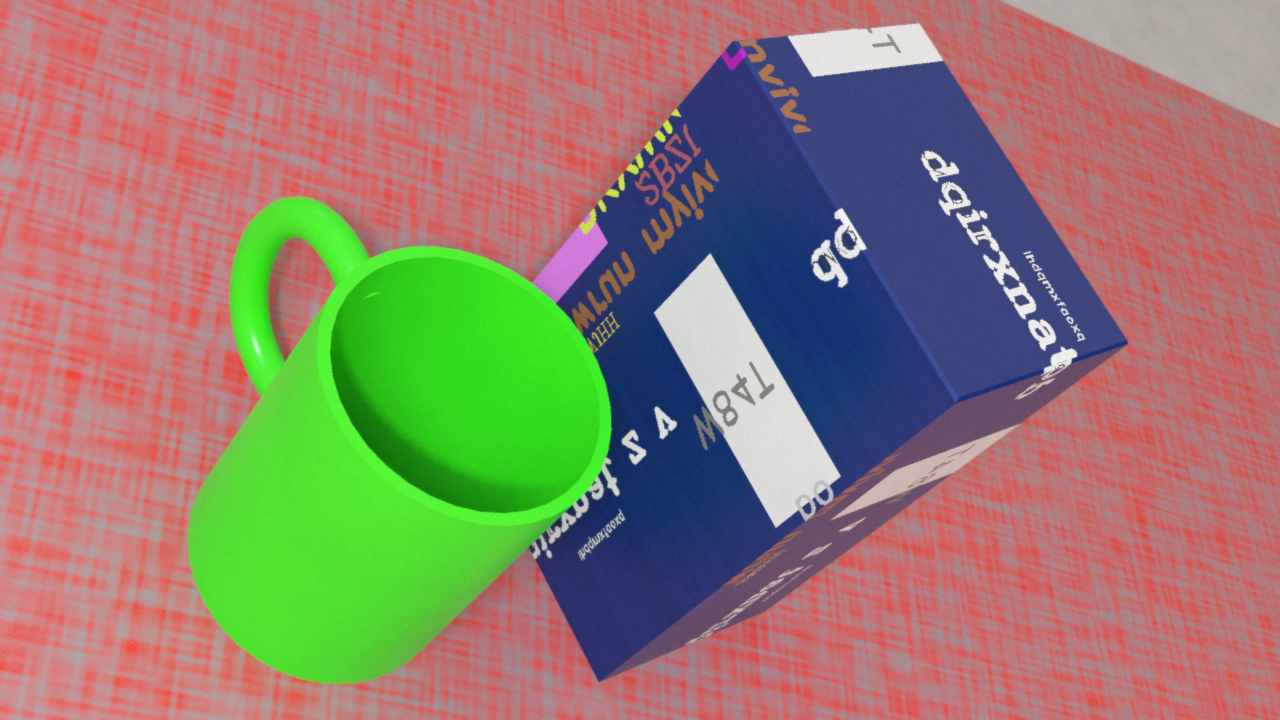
The distance from the camera to the spot at pixel (1138,486) is 24.8 inches.
distance from the spot at pixel (623,342) to the spot at pixel (964,315) is roughly 3.8 inches
Of the mug at (429,408) and the box at (798,331), the lower depth value goes to the box.
From the camera's viewpoint, the closer of the spot at pixel (964,315) and the spot at pixel (623,342) is the spot at pixel (964,315).
The distance from the camera to the spot at pixel (314,127) is 20.3 inches.
The estimated depth of the spot at pixel (38,574) from the camera is 15.6 inches.
The spot at pixel (299,646) lies at roughly 15.9 inches from the camera.
